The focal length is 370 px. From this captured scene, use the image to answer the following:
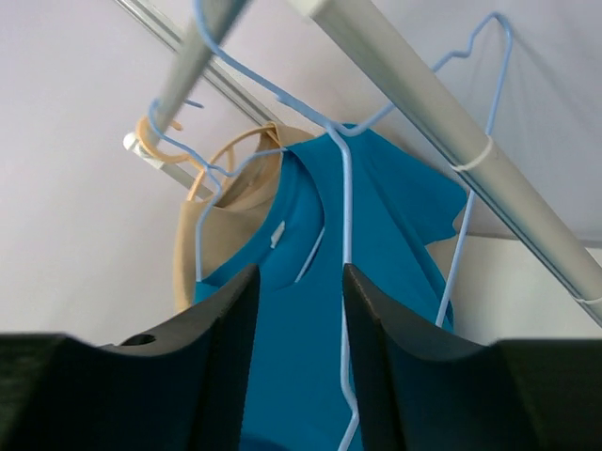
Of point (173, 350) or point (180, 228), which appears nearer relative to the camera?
point (173, 350)

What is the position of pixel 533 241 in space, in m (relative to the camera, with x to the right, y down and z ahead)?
(0.120, 0.007, 0.191)

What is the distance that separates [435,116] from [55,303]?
669 millimetres

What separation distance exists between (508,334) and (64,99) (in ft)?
2.53

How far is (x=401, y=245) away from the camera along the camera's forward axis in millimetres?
469

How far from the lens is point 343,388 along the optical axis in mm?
372

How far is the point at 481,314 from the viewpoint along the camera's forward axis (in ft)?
1.83

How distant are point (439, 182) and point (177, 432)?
0.52 metres

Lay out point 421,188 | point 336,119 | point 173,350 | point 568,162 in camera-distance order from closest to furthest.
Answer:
point 173,350 → point 568,162 → point 421,188 → point 336,119

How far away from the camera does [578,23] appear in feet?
0.95

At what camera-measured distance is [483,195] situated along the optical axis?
179 mm

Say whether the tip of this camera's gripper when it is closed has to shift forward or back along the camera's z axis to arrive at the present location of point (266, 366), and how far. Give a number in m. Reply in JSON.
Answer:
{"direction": "forward", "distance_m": 0.198}

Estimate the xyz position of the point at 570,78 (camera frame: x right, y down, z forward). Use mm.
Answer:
(239, -136, 328)

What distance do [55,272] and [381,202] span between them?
0.54 metres

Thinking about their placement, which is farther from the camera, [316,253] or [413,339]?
[316,253]

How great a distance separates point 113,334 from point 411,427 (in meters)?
0.70

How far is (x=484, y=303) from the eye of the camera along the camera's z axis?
1.852ft

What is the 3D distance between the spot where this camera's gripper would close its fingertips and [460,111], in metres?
0.09

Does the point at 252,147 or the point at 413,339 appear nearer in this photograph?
the point at 413,339

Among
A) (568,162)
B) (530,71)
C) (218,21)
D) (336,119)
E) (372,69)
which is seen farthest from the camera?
(336,119)

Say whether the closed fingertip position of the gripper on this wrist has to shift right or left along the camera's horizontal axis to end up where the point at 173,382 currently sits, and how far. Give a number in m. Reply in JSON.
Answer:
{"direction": "left", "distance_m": 0.019}

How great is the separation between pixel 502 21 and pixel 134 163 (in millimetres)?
578

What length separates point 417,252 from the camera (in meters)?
0.50

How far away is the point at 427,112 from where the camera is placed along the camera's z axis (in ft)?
0.50

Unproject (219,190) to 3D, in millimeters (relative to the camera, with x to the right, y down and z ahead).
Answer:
(-102, -46, 437)

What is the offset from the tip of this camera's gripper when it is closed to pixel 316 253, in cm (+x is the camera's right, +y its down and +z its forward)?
(1.4, 1.0, 25.7)

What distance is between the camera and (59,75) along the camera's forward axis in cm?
59.0
